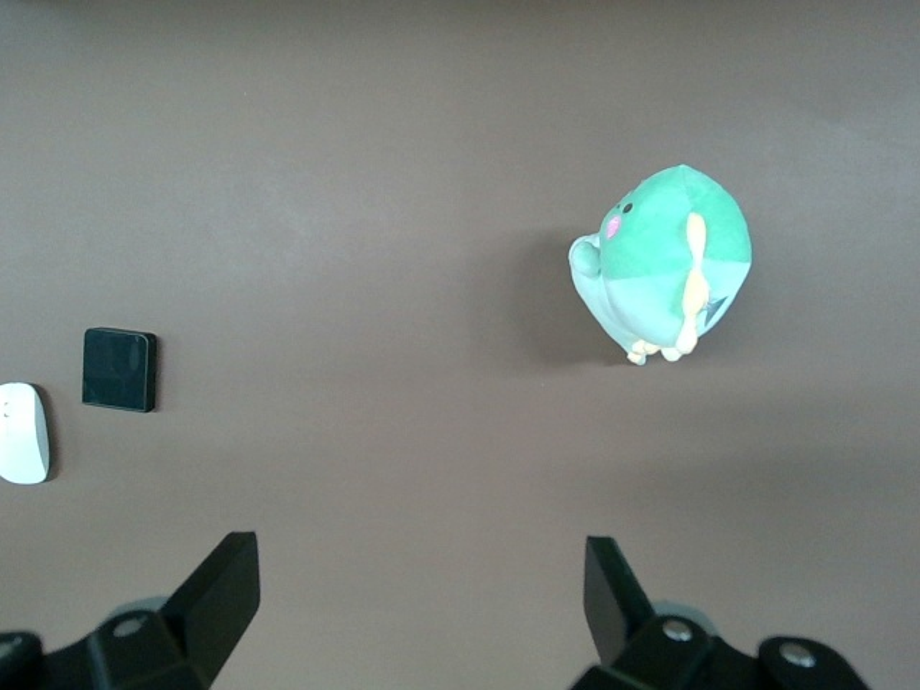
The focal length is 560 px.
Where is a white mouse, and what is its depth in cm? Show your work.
Pixel: (23, 427)
Opposite edges: (25, 384), (25, 483)
Span in pixels = 483 − 384 = 99 px
Real span ≈ 11.3 cm
Depth = focal length × real span / span in pixels = 560 × 11.3 / 99 = 63.9 cm
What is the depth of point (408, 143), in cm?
55.0
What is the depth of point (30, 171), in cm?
58.5
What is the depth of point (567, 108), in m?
0.535
